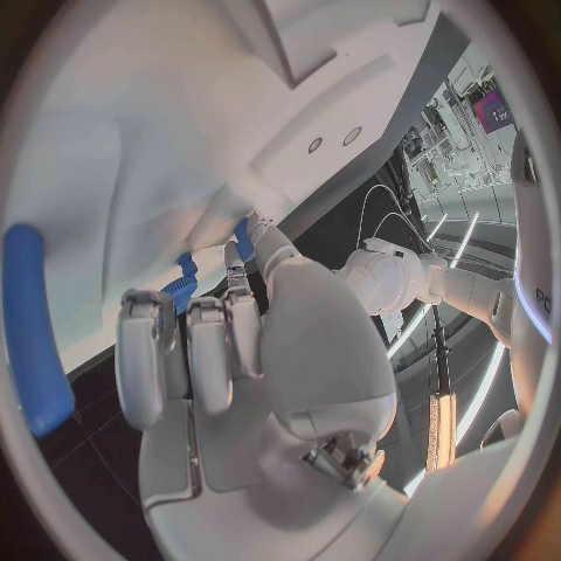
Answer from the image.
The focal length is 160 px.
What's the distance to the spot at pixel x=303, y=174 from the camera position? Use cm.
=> 13.7
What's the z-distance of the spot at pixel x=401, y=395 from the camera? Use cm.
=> 191.1
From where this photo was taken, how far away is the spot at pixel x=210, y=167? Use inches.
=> 2.8
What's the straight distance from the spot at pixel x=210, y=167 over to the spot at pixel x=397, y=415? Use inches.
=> 110.9
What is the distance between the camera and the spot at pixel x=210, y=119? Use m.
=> 0.049
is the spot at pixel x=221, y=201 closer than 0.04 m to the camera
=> no
